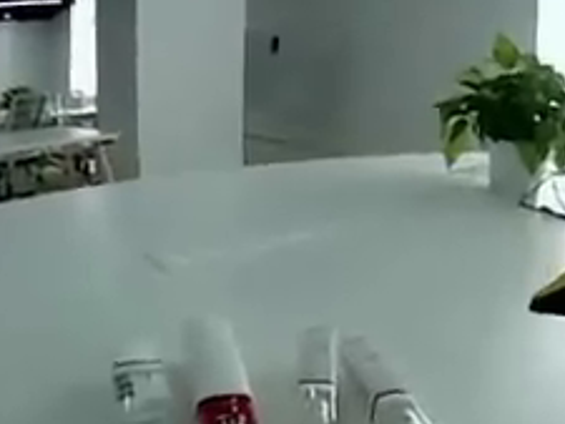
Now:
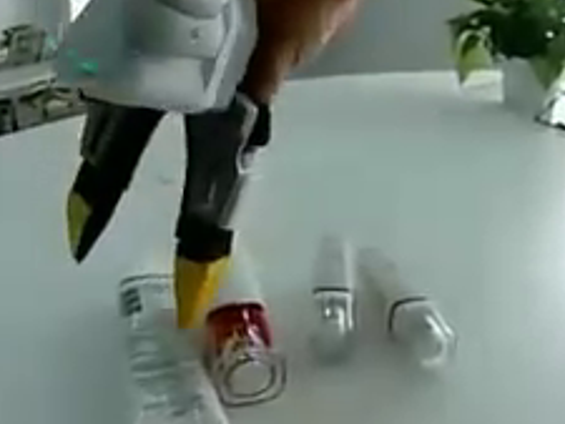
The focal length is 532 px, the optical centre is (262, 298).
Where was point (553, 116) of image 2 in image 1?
[538, 199]
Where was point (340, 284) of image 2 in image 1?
[324, 377]
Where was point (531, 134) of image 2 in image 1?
[515, 219]
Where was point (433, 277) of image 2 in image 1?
[413, 364]
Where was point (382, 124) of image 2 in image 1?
[371, 210]
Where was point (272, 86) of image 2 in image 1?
moved
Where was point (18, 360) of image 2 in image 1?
out of view
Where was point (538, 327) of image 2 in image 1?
[516, 416]
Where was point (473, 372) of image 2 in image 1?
out of view
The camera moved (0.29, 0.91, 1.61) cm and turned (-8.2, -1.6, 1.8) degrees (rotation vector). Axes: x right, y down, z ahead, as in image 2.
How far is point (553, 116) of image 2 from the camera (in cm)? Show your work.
In image 1: (538, 199)
Lens distortion: too large to triangulate
Depth ≈ 94.5 cm
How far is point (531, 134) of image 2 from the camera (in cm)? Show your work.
In image 1: (515, 219)
Lens distortion: too large to triangulate
Depth ≈ 84.0 cm
